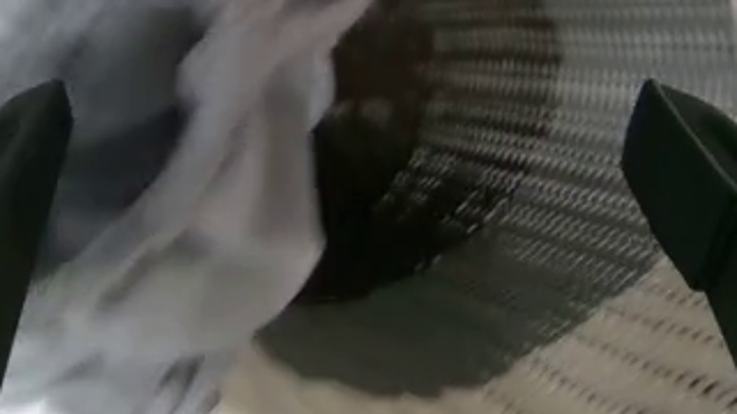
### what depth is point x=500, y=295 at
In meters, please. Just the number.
0.551

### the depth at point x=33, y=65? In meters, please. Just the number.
0.123

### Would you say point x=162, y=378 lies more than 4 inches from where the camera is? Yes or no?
Yes

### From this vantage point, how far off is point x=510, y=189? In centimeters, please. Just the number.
66.2

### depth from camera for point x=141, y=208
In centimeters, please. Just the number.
12.9

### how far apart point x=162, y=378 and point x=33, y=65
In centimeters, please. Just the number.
9.9

